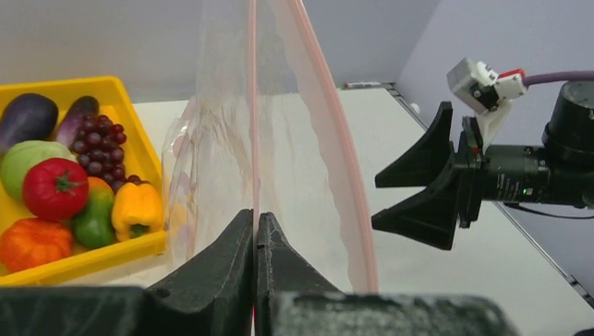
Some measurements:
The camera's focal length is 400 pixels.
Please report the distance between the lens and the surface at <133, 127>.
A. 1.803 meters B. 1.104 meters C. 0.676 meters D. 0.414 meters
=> C. 0.676 meters
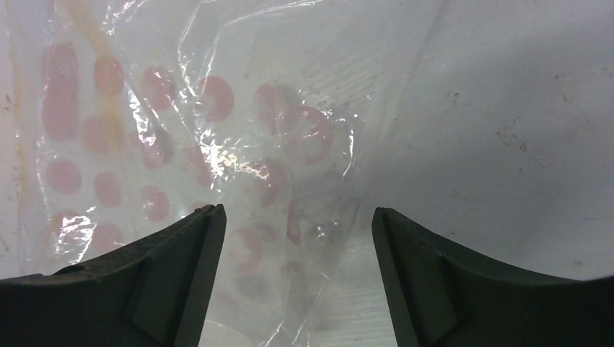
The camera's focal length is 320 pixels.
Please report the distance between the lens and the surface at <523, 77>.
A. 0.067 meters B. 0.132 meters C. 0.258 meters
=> B. 0.132 meters
